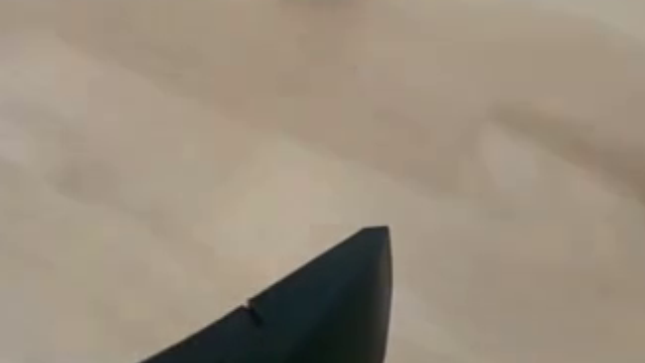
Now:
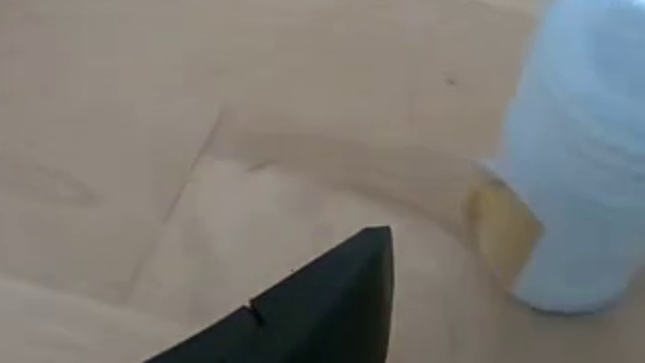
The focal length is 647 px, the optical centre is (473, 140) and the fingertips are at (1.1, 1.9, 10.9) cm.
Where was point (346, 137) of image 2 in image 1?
[572, 129]
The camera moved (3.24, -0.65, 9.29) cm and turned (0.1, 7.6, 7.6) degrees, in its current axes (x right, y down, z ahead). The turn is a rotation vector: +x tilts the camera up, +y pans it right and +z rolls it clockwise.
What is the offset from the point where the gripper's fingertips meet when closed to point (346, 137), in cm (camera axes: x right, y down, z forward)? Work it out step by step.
In image 1: (572, 129)
Lens distortion: small
Corrected for the turn = (572, 129) rotated by (-0.1, -7.6, -7.6) degrees = (483, 123)
Shift in x = 483 − 346 = 137 px
Pixels from centre = 483 − 473 = 10 px
Depth = (focal length × move right − pixels from centre × move ahead) / shift = (647 × 3.24 − 10 × 9.29) / 137 = (2096.28 − 92.9) / 137 = 2003.38 / 137 = 14.6 cm
Right of the camera = (x − centre x) × depth / focal length = (346 − 473) × 14.6 / 647 = -2.9 cm
Down from the camera = (y − centre y) × depth / focal length = (137 − 140) × 14.6 / 647 = -0.1 cm
From the fingertips = (right, down, depth) − fingertips = (-2.9, -0.1, 14.6) − (1.1, 1.9, 10.9) = (-4.0, -2.0, 3.7) cm
If I closed now, would that point be between the fingertips? no
